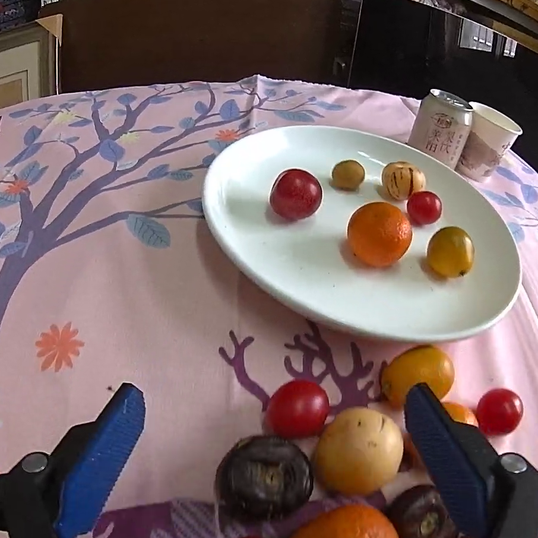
the small red tomato seen at (300, 405), width
Use cm.
Answer: ~3.0 centimetres
Order the paper cup and the small red tomato seen at (300, 405) by distance to the camera: which is closest?
Answer: The small red tomato
The drink can seen at (445, 116) from the small red tomato seen at (300, 405), distance (cm)?
Answer: ~33.5 centimetres
